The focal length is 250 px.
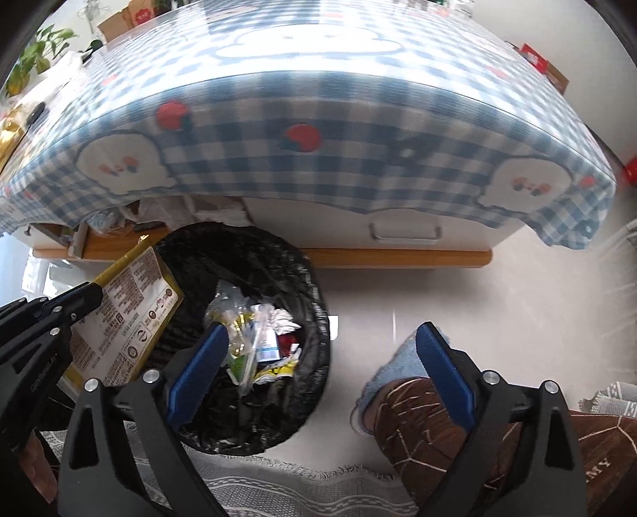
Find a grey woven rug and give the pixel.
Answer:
(279, 485)

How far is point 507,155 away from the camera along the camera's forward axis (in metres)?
0.126

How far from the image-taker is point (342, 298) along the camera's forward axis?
1.732 feet

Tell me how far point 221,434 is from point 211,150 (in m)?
0.286

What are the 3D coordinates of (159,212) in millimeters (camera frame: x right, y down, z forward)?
(-261, -74, 318)

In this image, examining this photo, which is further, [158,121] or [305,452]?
[305,452]

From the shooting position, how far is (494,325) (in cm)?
50.8

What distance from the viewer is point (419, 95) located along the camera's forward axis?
0.100 meters

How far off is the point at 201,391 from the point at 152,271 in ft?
0.555

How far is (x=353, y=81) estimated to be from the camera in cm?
9.7

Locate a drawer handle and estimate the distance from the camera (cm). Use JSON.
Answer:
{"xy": [406, 233], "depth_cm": 31.0}

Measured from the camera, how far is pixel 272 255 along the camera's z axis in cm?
28.4

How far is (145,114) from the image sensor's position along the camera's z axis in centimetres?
9.7

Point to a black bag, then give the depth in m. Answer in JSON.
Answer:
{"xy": [255, 255], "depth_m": 0.307}

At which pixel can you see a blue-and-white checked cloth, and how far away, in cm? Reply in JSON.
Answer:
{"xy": [319, 159], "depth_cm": 14.8}

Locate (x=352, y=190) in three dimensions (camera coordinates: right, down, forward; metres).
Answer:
(0.021, -0.051, 0.177)

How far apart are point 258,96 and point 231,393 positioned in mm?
410

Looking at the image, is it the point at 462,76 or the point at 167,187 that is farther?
the point at 167,187

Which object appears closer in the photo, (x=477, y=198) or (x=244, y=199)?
(x=477, y=198)

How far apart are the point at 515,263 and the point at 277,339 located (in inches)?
26.88

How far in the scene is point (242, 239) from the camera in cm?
28.7
